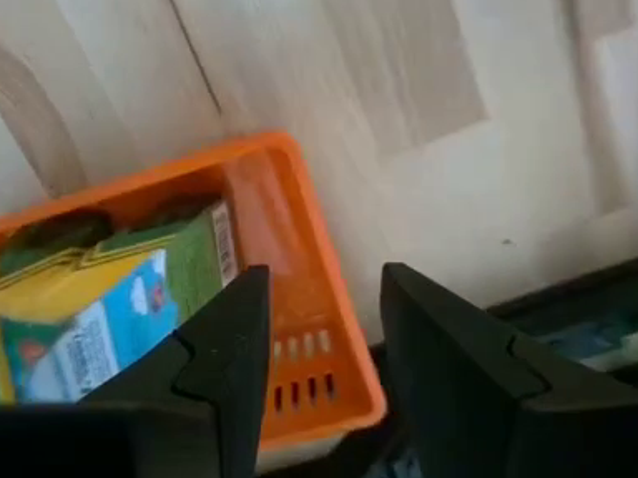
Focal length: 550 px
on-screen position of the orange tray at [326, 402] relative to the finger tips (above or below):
below
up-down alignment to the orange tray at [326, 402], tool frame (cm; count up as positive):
-9
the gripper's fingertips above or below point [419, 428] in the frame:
above
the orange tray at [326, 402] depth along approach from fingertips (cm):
7
